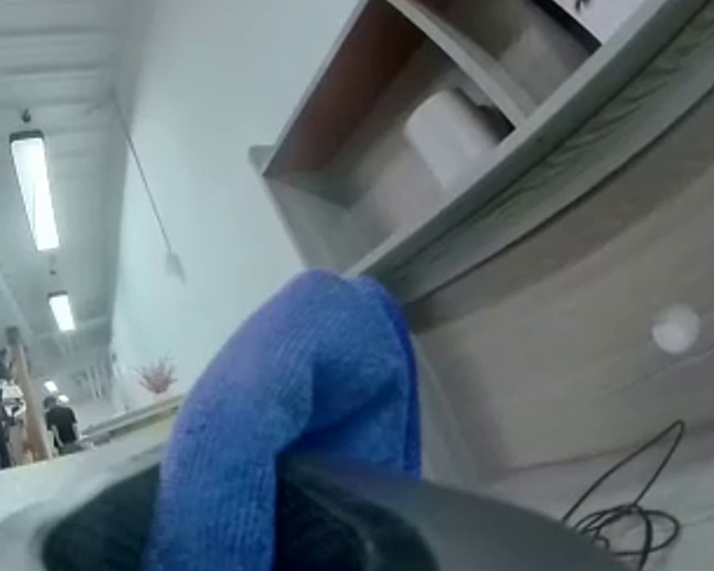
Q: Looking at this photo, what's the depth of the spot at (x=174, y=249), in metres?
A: approx. 1.387 m
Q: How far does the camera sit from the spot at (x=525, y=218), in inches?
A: approx. 16.3 in
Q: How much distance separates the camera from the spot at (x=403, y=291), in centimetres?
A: approx. 55.1 cm
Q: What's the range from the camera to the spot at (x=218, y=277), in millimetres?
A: approx. 1125 mm
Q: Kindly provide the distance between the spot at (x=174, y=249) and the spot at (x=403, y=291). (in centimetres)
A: approx. 120.6 cm
